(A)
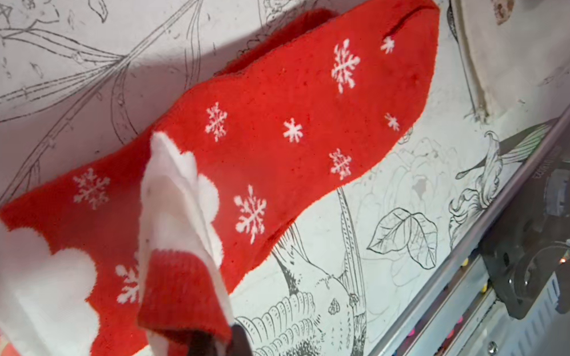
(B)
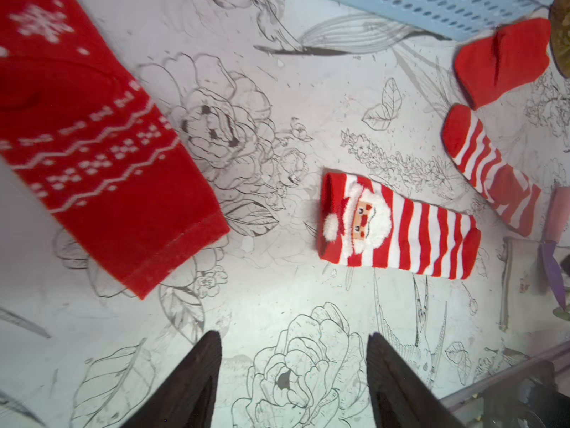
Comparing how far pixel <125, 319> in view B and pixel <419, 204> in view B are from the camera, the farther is pixel <419, 204> in view B.
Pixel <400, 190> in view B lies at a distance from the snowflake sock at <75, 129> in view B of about 27.9 centimetres.
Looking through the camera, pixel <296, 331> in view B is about 21.1 centimetres away.
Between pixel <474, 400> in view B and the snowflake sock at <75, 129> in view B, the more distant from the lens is pixel <474, 400> in view B.
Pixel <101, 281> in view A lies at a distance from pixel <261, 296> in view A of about 8.6 centimetres.
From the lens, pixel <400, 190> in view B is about 26.2 centimetres away.
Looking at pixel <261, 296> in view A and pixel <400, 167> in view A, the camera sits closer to pixel <261, 296> in view A.
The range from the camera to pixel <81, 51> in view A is 14.0 centimetres.
